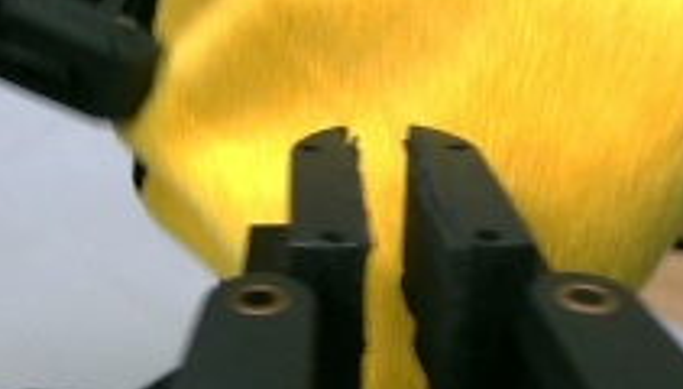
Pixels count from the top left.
Q: Depth-wise, which is further back, pixel <299, 235> or pixel <542, 222>?
A: pixel <542, 222>
Q: Quick one: depth of pixel <490, 66>? I need it in m. Number only.
A: 0.139
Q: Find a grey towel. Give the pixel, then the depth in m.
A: Not in frame.
